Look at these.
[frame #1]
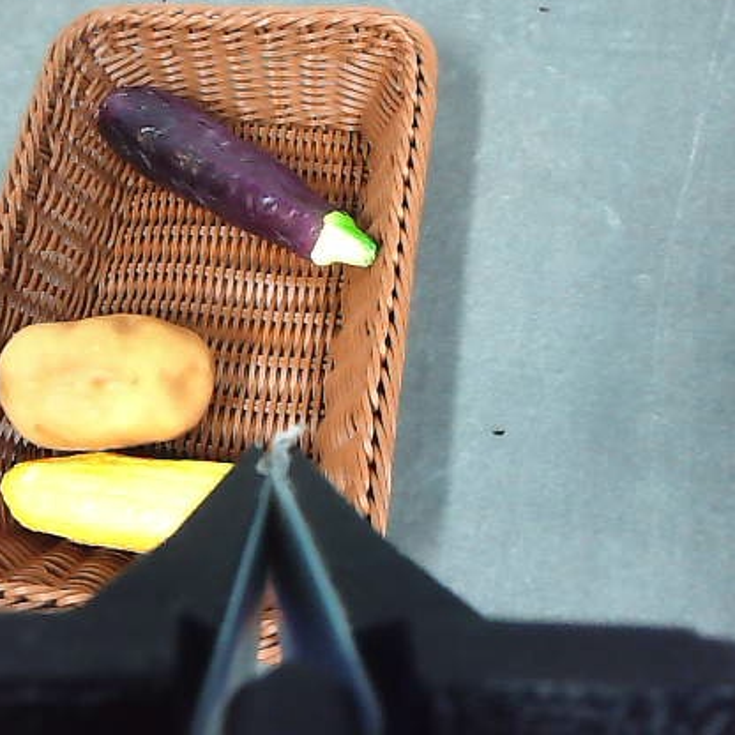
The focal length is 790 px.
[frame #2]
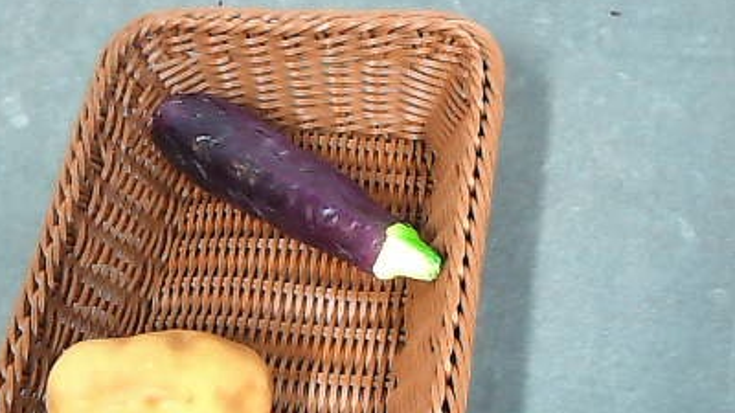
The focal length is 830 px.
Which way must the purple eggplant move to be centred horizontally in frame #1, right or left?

Right

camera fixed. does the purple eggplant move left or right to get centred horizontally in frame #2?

Right

